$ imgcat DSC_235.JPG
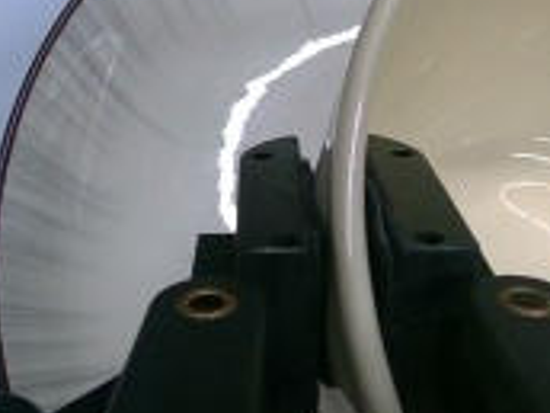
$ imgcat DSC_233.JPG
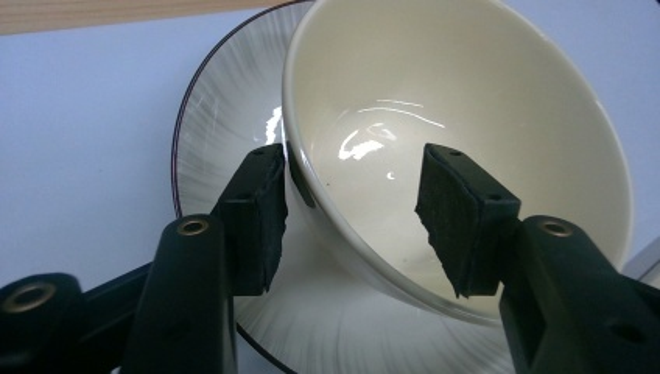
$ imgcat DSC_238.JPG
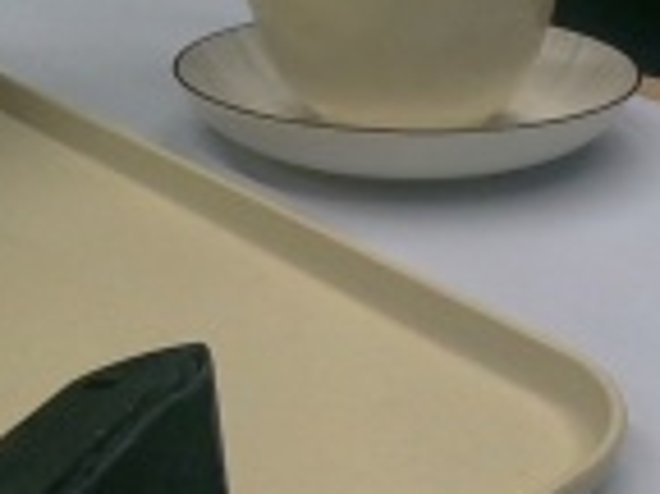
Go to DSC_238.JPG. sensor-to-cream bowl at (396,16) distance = 13.5 inches
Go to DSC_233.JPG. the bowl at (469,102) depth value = 6.0 inches
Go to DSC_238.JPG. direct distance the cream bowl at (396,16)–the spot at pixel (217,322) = 5.1 inches
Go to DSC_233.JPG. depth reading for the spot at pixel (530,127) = 5.4 inches
